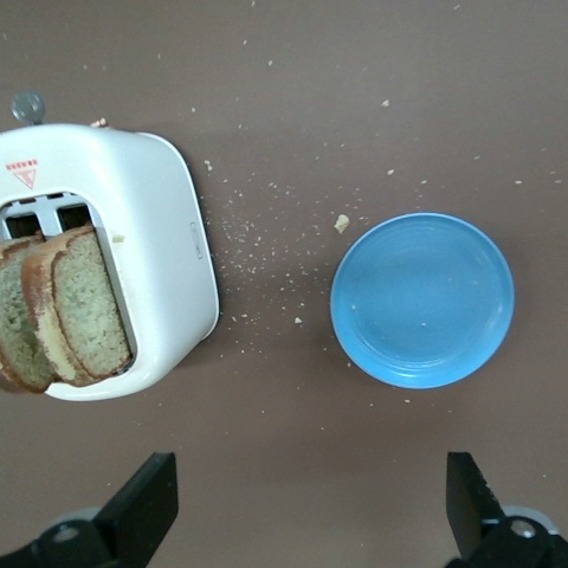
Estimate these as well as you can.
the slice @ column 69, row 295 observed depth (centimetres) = 30.8
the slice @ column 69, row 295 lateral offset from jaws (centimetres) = 17.5 to the left
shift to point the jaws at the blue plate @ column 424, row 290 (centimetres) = 10.1 to the right, 3.0 up
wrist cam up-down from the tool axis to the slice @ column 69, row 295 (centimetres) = 4.5 up
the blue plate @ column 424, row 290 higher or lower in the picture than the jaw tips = higher
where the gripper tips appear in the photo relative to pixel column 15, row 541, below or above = above
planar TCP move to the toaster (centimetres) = 20.7 to the left, 12.9 up
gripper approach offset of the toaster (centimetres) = 18.3
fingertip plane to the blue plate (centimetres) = 35.2
